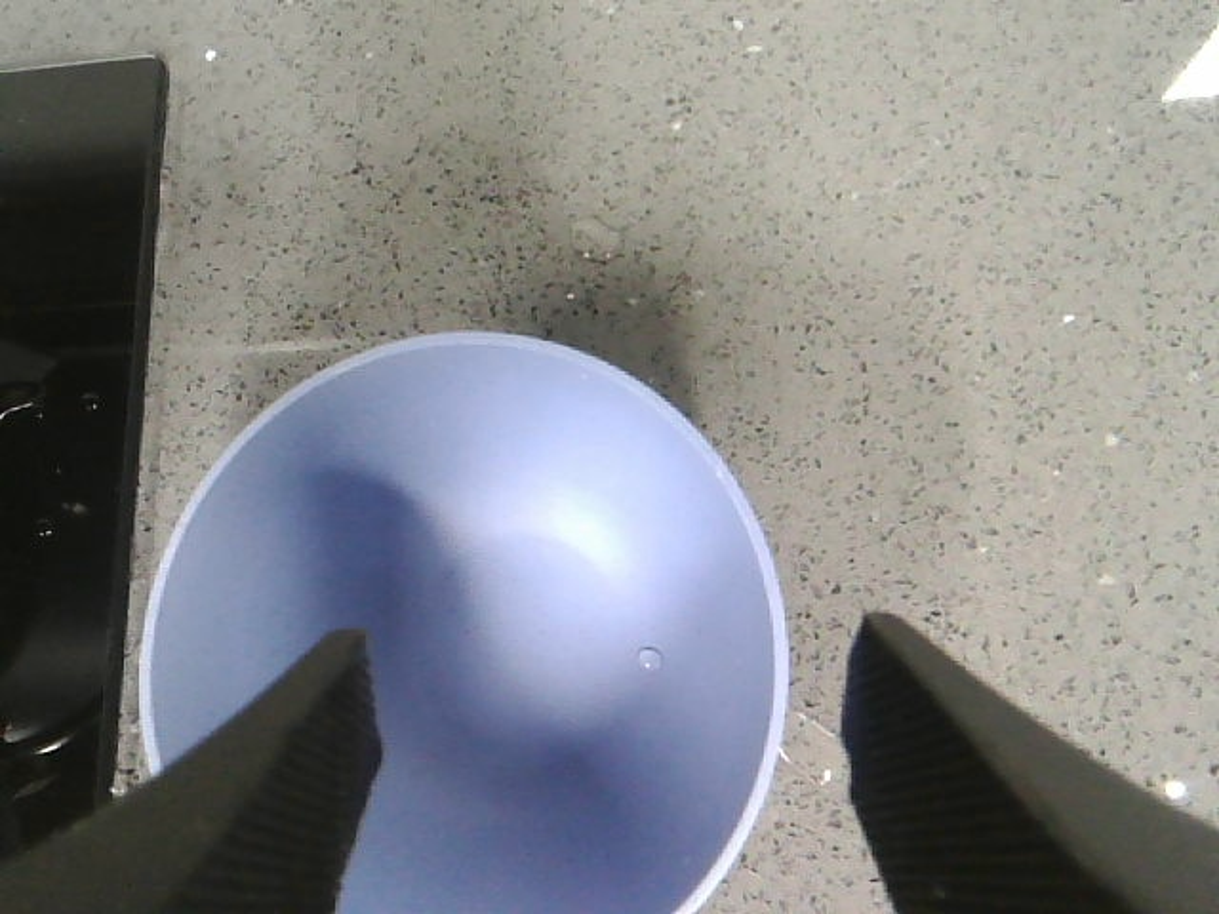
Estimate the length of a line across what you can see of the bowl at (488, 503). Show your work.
Actual size ≈ 14.7 cm
Edge pixels: (145, 623), (783, 623)
Size in the image = 783 − 145 = 638 px
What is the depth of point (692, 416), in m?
0.287
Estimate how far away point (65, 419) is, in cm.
30.9
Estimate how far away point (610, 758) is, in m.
0.251
